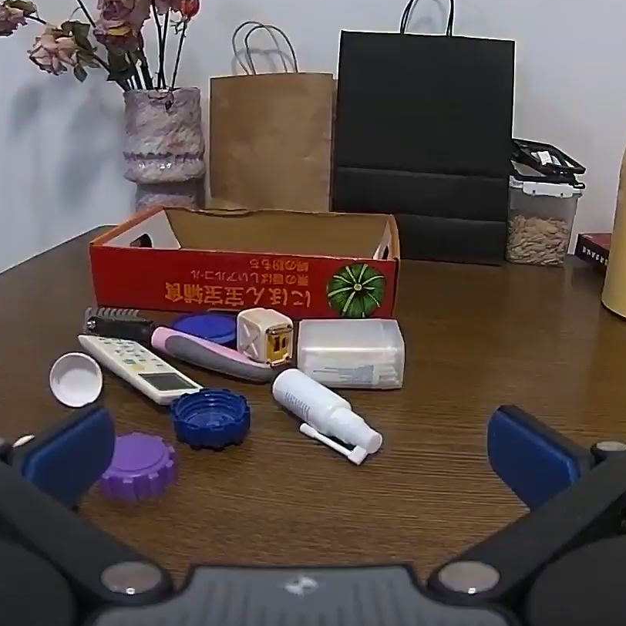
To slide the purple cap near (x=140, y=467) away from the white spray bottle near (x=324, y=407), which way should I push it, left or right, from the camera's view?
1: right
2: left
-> 2
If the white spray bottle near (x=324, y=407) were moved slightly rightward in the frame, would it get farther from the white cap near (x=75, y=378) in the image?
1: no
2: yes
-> 2
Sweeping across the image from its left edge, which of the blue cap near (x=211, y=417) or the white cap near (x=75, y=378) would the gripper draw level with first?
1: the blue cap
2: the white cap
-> 2
